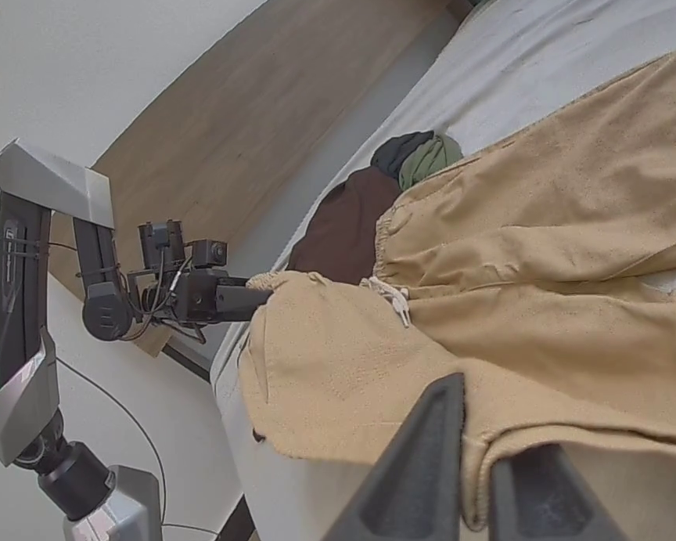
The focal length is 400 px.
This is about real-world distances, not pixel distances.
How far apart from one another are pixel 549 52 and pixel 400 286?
0.440 meters

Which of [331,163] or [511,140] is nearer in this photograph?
[511,140]

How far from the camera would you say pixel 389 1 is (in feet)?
3.668

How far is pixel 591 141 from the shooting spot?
31.4 cm

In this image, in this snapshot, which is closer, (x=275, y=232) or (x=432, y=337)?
(x=432, y=337)

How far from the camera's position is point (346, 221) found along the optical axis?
63.7cm

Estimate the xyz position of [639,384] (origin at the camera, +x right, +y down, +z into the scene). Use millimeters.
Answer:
(157, 73, 184)

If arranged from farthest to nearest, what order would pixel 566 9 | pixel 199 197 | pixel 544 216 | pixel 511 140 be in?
pixel 199 197
pixel 566 9
pixel 511 140
pixel 544 216

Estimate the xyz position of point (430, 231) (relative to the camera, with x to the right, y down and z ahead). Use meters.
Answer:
(0.103, -0.043, 0.452)

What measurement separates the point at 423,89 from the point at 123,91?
2.568 ft

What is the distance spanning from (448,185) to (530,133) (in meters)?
0.114

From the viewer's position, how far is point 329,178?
3.664 ft

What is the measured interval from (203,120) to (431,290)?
84.4cm

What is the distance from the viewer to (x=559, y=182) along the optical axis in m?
0.327

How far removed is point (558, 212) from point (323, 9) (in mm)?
1071

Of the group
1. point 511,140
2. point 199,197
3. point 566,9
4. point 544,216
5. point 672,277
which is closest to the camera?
point 672,277

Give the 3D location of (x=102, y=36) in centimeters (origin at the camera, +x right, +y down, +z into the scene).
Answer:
(-66.3, -55.4, 93.5)

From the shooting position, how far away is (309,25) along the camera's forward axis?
3.484 ft

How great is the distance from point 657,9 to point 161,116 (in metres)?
1.078

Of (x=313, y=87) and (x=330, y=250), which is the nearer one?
(x=330, y=250)

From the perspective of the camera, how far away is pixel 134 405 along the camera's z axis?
111.4 cm

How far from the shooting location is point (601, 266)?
0.779ft

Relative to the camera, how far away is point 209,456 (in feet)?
3.902
